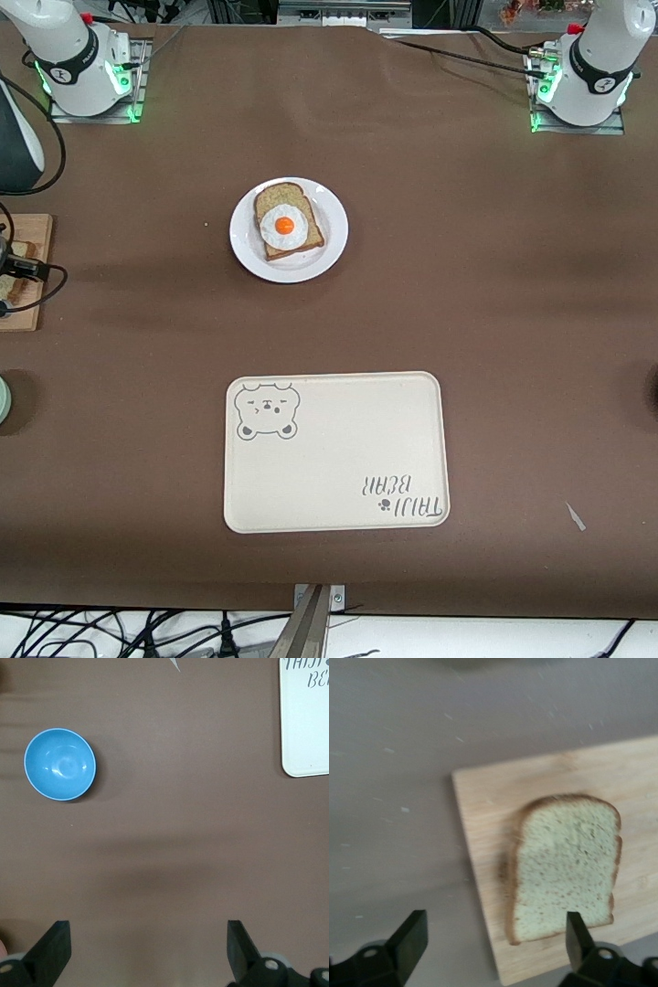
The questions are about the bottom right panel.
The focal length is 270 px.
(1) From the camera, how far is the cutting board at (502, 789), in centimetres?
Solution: Depth: 22.5 centimetres.
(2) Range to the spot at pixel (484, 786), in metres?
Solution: 0.221 metres.
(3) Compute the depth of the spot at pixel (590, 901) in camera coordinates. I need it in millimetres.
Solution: About 256 millimetres.
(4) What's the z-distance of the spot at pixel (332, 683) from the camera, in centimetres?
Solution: It's about 19.4 centimetres away.
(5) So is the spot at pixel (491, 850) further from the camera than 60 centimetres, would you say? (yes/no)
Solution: no
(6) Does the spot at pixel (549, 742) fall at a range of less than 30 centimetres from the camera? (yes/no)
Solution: yes
